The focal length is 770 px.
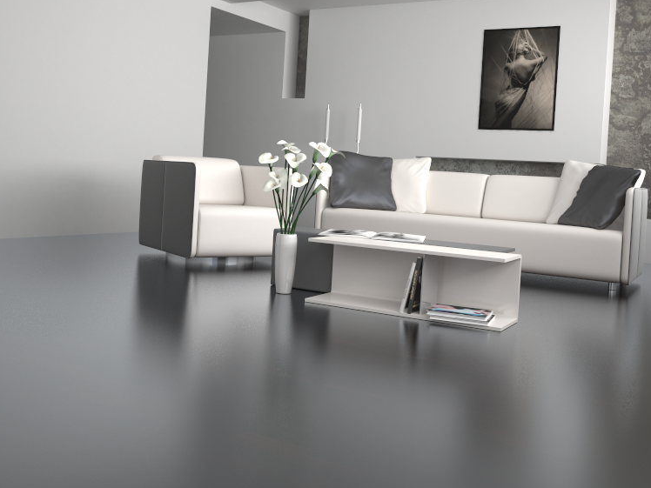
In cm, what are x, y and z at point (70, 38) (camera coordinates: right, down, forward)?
(-208, -168, 609)

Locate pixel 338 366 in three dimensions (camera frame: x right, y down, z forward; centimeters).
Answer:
(4, 40, 259)

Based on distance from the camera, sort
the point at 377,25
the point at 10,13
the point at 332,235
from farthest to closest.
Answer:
the point at 377,25 → the point at 10,13 → the point at 332,235

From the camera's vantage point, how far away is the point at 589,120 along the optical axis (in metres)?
7.17

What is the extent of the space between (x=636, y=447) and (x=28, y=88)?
17.0 feet

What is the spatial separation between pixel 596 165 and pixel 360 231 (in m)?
2.14

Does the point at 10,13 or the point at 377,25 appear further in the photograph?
the point at 377,25

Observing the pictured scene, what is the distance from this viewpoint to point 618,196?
194 inches

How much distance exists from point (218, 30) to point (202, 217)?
4719 millimetres

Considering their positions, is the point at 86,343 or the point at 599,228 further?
the point at 599,228

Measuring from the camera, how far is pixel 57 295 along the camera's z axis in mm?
3554

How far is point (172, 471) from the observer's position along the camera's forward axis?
5.34ft

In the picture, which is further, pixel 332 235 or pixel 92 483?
pixel 332 235

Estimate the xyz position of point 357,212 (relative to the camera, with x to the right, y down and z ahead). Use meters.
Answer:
(0.23, -0.23, 5.68)

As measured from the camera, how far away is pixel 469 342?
10.2ft

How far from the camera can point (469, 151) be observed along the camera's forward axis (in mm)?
7766

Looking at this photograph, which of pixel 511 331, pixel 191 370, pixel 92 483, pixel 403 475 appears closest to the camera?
pixel 92 483

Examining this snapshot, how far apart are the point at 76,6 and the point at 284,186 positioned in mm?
3363

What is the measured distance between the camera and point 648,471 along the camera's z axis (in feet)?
5.99

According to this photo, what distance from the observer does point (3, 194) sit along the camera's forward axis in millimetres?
5715

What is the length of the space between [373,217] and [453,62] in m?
2.91

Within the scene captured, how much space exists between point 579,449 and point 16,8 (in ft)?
17.2

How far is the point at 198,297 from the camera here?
3.75m
